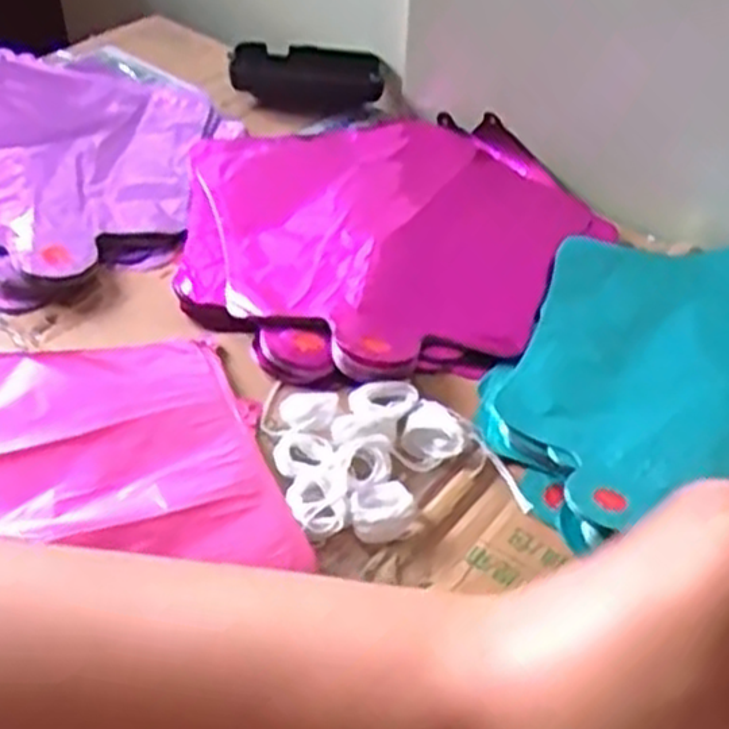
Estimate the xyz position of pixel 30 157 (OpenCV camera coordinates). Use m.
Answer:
(-0.218, -0.135, 0.649)

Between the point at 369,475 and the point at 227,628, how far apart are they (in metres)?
0.23

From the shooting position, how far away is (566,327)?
529 millimetres

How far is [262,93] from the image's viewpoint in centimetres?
75.0

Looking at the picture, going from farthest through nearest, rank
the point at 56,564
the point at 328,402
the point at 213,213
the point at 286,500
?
the point at 213,213 → the point at 328,402 → the point at 286,500 → the point at 56,564

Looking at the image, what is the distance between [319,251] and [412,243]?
0.06m

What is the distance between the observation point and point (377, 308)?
0.52 meters

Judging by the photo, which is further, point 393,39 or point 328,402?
point 393,39

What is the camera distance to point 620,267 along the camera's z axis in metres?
0.58

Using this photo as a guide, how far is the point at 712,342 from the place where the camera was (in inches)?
20.94

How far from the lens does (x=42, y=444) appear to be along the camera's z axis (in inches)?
17.86

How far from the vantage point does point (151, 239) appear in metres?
0.58

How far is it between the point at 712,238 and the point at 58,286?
1.371 ft

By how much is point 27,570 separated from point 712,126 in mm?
531

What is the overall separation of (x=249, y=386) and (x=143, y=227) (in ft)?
0.49

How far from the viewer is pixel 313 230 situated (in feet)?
1.90

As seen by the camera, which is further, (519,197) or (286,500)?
(519,197)

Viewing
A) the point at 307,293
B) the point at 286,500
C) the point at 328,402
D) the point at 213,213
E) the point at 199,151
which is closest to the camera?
the point at 286,500

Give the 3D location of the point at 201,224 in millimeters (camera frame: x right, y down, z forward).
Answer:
(-98, -84, 597)

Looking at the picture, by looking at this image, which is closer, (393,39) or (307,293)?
(307,293)

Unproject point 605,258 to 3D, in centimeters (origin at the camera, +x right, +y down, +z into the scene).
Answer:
(14.5, -6.4, 58.6)

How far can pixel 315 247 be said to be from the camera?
1.853ft

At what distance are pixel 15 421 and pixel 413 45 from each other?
15.90 inches
